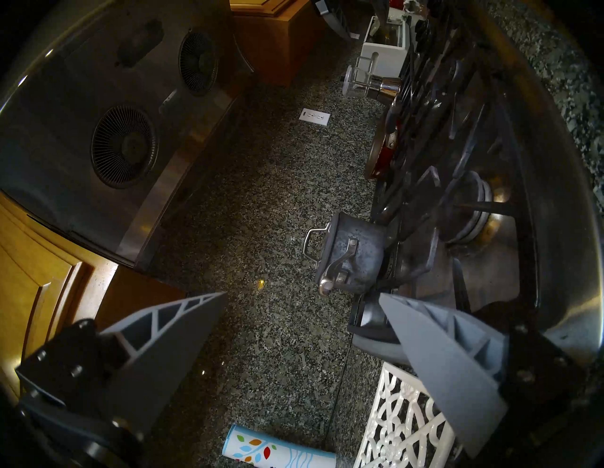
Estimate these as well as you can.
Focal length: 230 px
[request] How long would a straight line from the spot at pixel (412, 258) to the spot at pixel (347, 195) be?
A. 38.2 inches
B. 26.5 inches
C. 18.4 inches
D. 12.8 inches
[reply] C
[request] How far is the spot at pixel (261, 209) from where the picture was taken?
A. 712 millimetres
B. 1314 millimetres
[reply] A
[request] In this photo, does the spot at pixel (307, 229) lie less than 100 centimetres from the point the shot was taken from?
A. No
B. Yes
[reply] B
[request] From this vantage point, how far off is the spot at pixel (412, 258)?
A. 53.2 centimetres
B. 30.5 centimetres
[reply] B
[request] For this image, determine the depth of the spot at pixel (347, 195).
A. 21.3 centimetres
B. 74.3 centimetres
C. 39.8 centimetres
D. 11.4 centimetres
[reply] B
